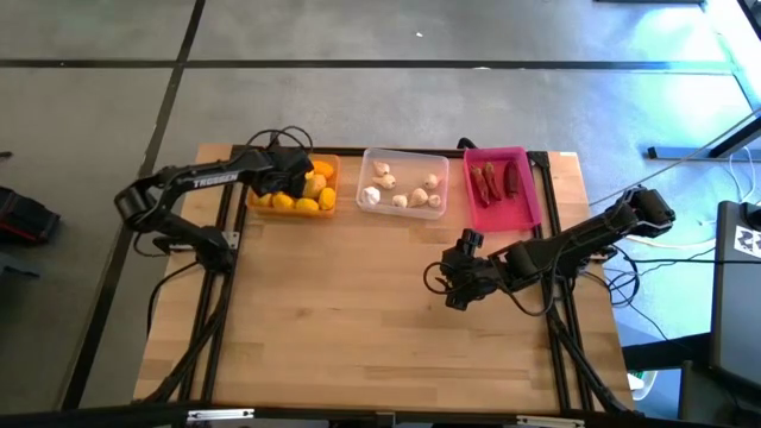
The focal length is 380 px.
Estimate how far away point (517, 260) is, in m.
0.703
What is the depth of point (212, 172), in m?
0.744
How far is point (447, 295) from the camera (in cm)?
83.6
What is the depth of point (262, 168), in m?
0.803
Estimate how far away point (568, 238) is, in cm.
68.5
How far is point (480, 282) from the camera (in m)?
0.691
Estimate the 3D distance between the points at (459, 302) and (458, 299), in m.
0.009
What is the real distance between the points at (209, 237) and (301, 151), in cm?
30.2
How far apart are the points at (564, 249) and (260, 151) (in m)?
0.645
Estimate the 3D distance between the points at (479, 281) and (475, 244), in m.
0.171
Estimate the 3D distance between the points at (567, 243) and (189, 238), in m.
0.780
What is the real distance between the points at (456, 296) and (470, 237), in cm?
13.5
